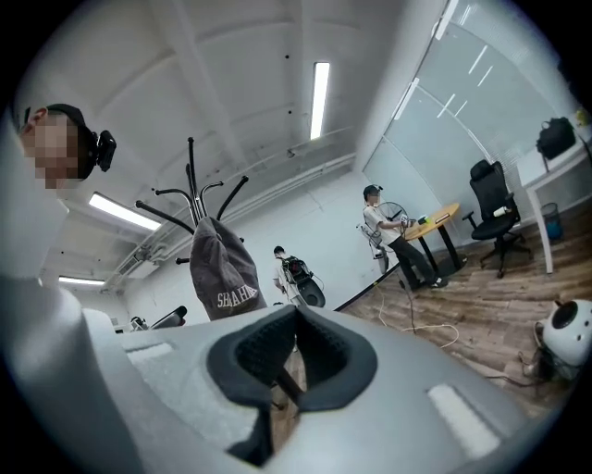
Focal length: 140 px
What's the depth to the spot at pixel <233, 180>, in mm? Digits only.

2741

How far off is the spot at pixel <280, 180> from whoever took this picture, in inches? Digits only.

125.3

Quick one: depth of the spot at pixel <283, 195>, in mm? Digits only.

3339

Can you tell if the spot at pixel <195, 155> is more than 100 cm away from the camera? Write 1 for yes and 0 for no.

1

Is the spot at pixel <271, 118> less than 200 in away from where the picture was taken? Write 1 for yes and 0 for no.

1

